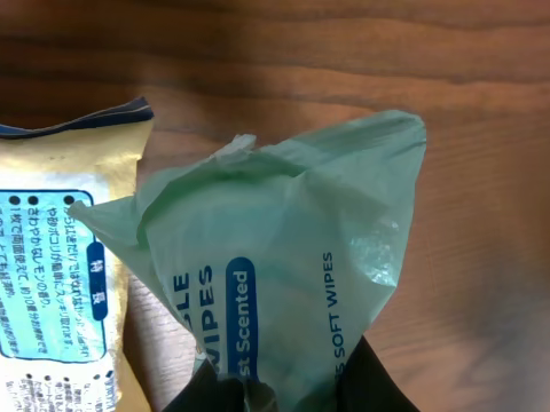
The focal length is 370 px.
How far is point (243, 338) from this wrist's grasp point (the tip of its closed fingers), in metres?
0.034

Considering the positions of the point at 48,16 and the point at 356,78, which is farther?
the point at 356,78

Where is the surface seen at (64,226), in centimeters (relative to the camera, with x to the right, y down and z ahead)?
(-6.1, 0.6, 10.8)

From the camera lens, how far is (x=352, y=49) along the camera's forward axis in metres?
0.168

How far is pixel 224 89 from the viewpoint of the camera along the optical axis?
0.514 ft

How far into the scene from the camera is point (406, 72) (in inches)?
7.09

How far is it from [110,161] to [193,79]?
58mm

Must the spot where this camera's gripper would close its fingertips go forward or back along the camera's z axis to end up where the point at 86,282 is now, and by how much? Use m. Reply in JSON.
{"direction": "forward", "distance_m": 0.021}

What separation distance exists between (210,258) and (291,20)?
12.6 centimetres

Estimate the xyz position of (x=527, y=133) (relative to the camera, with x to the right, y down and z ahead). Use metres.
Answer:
(0.153, -0.044, 0.221)

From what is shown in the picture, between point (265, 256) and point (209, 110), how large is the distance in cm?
10.8

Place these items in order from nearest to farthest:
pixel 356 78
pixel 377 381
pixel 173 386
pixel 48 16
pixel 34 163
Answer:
pixel 377 381 < pixel 34 163 < pixel 48 16 < pixel 356 78 < pixel 173 386

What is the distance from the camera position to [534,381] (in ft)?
1.119

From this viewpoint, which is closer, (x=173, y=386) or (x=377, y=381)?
(x=377, y=381)

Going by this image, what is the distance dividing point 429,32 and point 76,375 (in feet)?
0.676

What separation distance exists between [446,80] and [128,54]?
15.1 centimetres

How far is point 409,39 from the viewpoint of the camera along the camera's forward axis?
174mm

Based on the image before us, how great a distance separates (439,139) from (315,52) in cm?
8.7

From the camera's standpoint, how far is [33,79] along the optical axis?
0.135 meters

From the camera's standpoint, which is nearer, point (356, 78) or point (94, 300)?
point (94, 300)

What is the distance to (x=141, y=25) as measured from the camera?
0.139m

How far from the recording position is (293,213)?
67 mm

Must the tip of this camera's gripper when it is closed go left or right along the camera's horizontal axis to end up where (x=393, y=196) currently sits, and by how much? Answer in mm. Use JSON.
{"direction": "right", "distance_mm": 23}

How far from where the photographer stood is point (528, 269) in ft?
0.892

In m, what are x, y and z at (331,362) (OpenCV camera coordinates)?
(0.011, 0.030, 0.071)

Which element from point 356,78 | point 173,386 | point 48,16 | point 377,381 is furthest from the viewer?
point 173,386

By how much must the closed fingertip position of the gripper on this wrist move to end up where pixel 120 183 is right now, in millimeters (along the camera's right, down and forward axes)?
(-48, -41, 19)
